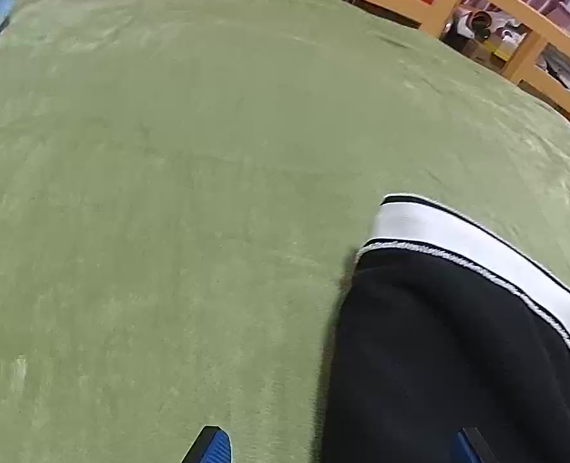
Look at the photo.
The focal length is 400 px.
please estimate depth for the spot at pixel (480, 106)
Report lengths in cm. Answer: It's roughly 65.6 cm from the lens.
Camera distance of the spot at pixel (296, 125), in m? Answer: 0.377 m or so.
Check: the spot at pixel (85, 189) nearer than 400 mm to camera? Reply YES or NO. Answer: YES
